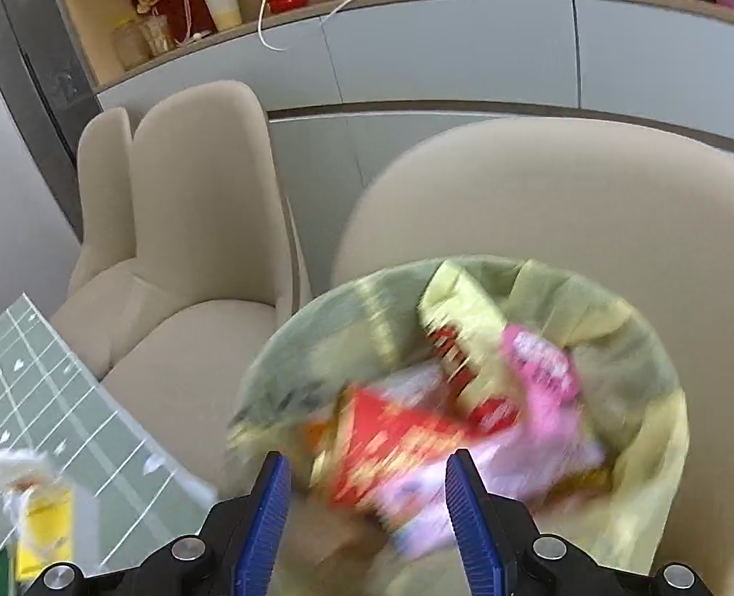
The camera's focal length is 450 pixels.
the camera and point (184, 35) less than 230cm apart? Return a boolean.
true

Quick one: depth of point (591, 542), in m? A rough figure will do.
Approximately 0.12m.

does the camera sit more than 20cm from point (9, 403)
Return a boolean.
true

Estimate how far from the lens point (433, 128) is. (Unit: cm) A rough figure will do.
Roughly 74cm from the viewpoint.

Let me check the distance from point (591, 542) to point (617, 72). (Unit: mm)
Looks like 638mm.

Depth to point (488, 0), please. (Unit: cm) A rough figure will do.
The depth is 54cm.

